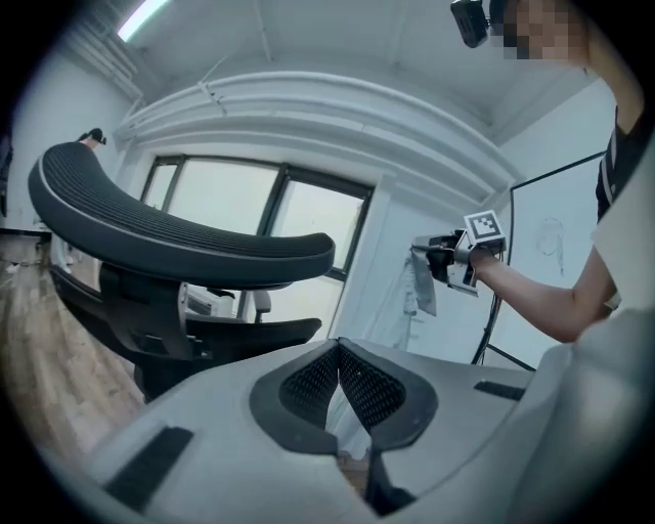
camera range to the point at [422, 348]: 110 cm
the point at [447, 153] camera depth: 84 cm
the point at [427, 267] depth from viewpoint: 33 cm
